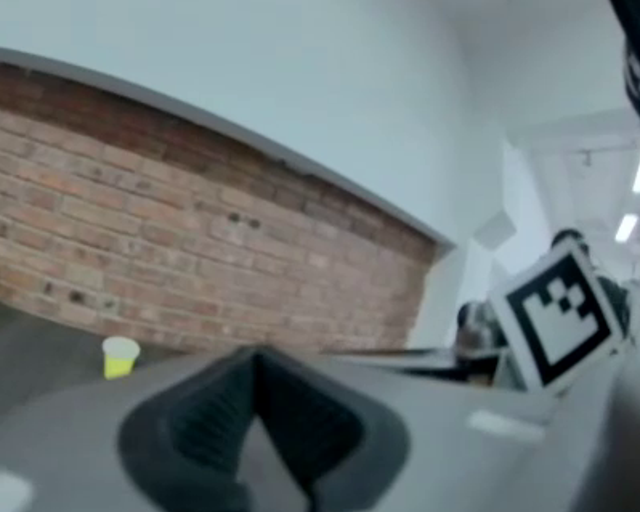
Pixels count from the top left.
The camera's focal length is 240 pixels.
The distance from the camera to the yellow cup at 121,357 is 35.9 cm.
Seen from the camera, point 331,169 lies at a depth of 70.2 cm.
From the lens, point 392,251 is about 111.9 cm away.
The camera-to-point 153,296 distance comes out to 55.2 cm.
